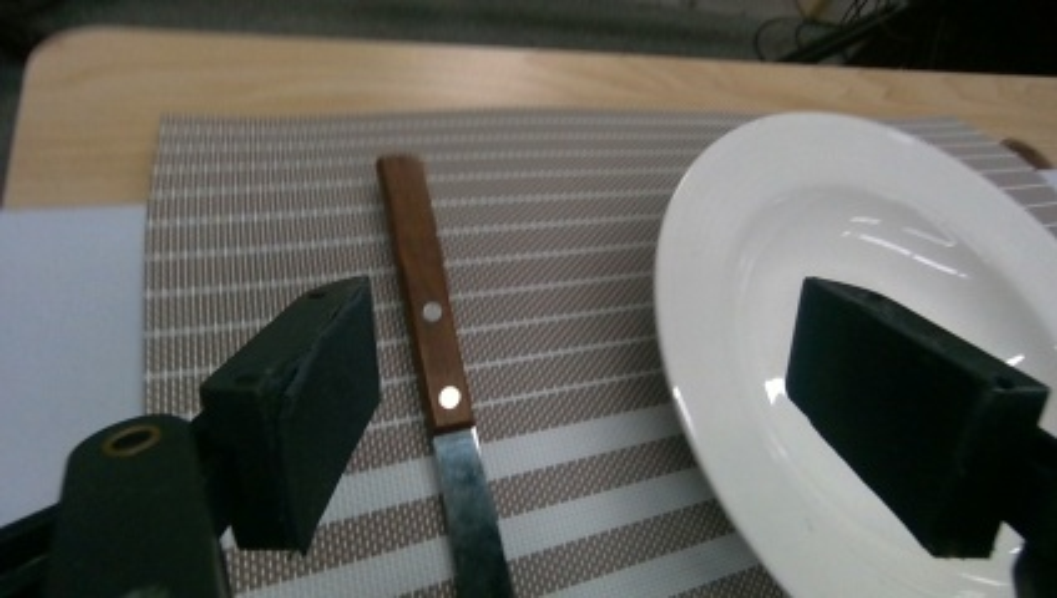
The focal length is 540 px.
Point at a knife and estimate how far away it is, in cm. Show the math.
Pixel: (482, 574)
Opposite edges: (419, 381), (463, 372)
Apparent size = sqrt((463 - 419)^2 + (381 - 372)^2) = 45 px
Physical size: about 1.3 cm
Depth = focal length * physical size / apparent size = 540 * 1.3 / 45 = 15.6 cm
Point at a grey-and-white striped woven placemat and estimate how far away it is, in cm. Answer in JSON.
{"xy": [552, 180], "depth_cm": 22.6}
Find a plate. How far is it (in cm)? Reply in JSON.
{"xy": [821, 195], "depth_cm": 22.4}
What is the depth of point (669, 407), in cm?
19.1
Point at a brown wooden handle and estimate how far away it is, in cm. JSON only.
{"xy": [402, 170], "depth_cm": 19.0}
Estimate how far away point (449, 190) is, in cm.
21.0
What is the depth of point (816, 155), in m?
0.222
